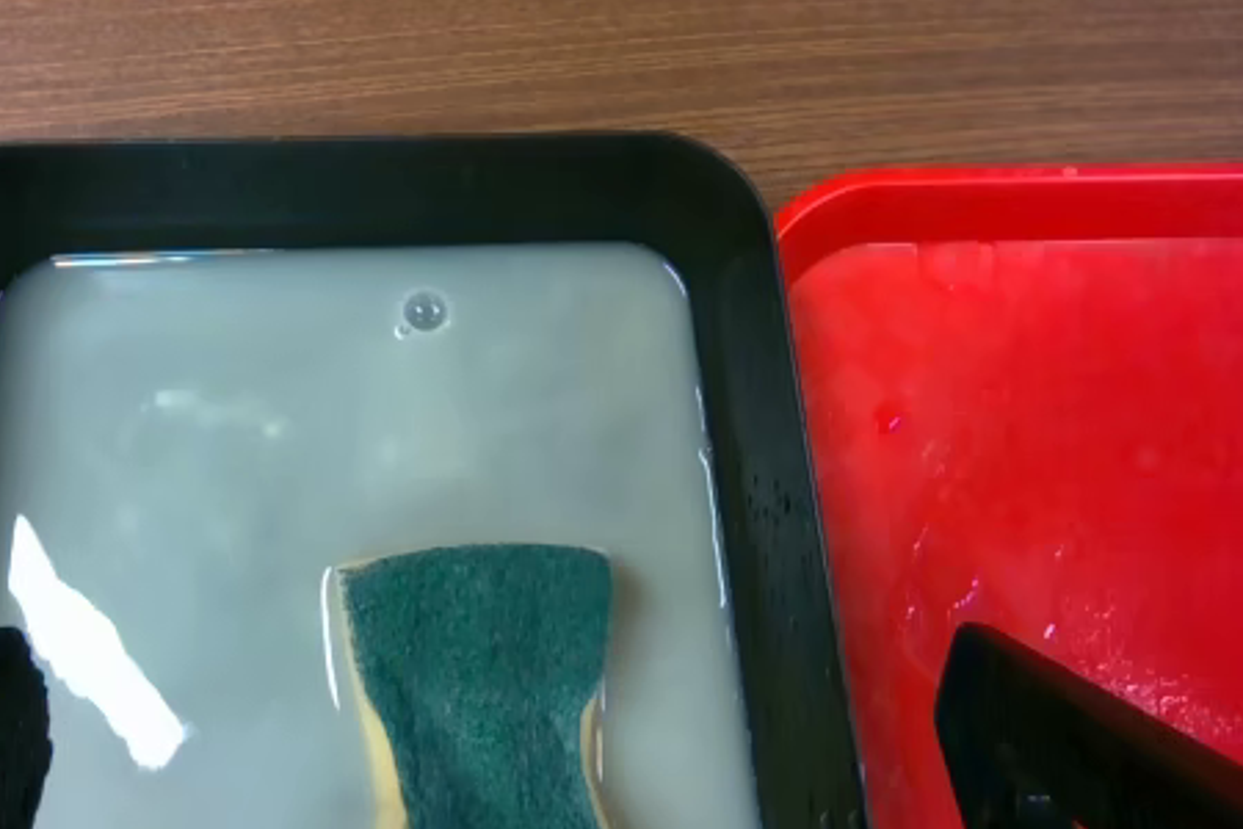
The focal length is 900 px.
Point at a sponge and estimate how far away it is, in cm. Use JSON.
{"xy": [476, 620], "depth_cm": 17.6}
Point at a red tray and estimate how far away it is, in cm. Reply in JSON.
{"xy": [1084, 330], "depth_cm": 22.9}
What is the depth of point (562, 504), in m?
0.21
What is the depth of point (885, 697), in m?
0.20
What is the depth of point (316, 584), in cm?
19.9
